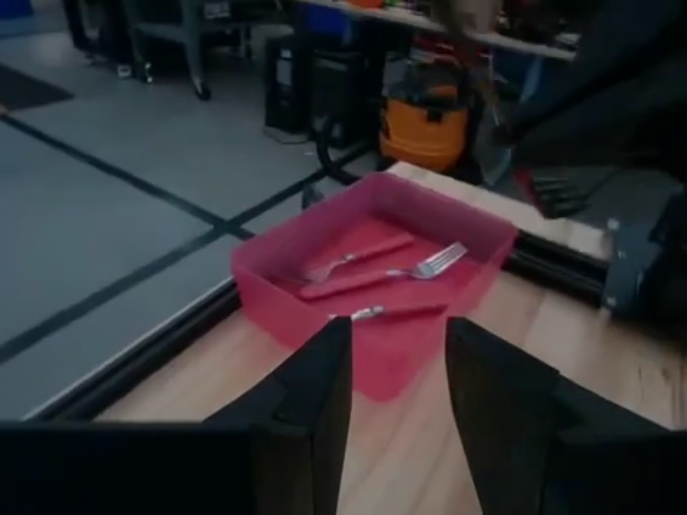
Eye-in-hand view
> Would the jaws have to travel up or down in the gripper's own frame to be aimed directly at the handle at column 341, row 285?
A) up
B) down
B
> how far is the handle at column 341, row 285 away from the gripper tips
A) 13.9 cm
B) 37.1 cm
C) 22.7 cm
B
